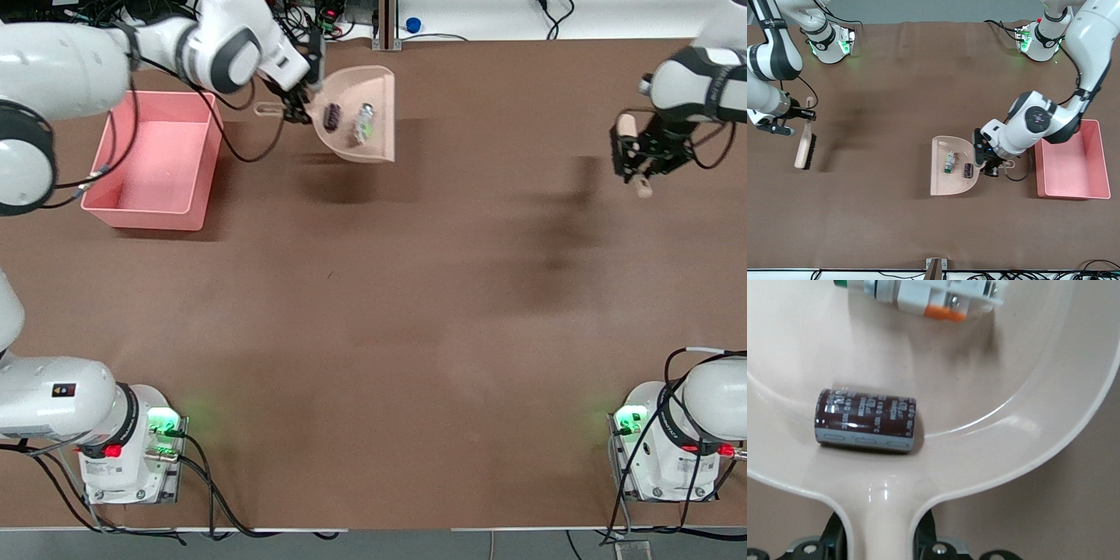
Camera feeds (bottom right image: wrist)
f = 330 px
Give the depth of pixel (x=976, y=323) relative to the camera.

The depth is 7.9 inches.

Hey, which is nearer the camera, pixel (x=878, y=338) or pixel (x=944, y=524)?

The nearer one is pixel (x=878, y=338).

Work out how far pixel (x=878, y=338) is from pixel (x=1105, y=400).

About 8.3 inches.

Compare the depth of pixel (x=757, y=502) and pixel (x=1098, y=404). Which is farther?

I'd go with pixel (x=757, y=502).

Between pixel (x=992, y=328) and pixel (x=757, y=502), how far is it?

It comes to 10.2 inches.

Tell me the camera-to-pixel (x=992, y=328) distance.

Looks like 8.0 inches.

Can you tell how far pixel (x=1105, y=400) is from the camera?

11.8 inches from the camera.

